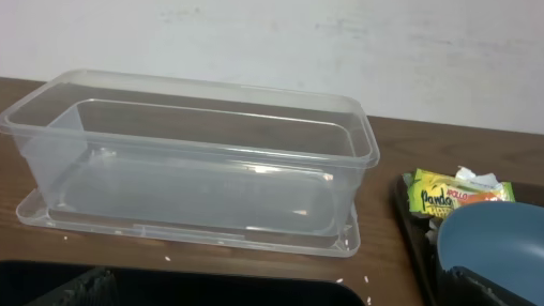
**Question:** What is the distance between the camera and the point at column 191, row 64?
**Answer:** 601 mm

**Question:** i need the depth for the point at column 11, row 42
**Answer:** 596 mm

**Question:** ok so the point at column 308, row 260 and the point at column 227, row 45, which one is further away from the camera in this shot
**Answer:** the point at column 227, row 45

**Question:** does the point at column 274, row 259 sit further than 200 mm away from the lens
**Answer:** yes

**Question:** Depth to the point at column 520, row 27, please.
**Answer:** 543 mm

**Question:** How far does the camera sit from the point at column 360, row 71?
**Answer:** 591 mm

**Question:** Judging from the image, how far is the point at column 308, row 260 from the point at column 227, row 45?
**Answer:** 397 mm

